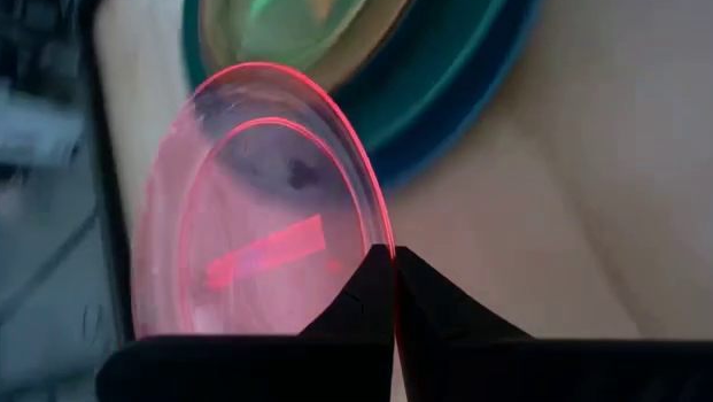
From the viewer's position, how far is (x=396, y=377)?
20.9 centimetres

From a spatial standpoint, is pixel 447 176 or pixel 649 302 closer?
pixel 649 302

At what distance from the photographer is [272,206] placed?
0.164 meters

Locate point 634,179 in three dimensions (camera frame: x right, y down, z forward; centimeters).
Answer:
(11.7, -0.9, 15.3)

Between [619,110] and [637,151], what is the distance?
0.019 meters

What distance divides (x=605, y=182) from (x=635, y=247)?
30 millimetres

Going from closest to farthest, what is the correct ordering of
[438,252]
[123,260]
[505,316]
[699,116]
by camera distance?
[699,116]
[505,316]
[438,252]
[123,260]

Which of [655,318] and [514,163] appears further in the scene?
[514,163]

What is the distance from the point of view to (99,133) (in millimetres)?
453

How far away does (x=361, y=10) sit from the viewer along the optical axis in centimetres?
19.0

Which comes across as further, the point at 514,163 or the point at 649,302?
the point at 514,163

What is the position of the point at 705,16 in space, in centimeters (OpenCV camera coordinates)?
(13.8, -7.3, 14.4)

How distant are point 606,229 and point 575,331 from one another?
47 millimetres

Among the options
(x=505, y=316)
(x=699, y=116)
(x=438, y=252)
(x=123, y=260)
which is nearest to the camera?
(x=699, y=116)

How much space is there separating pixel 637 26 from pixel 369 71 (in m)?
0.119

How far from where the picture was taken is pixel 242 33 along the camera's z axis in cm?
25.3

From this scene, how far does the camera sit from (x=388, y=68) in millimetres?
183

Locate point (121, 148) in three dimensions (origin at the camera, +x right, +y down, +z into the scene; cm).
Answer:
(-28.0, -6.2, 44.3)

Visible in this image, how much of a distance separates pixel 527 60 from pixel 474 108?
3.9 centimetres

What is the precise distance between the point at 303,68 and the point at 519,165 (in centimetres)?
12.7

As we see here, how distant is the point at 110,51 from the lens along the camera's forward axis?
484mm

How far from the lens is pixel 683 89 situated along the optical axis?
0.477 ft

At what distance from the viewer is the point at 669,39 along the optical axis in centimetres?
14.9
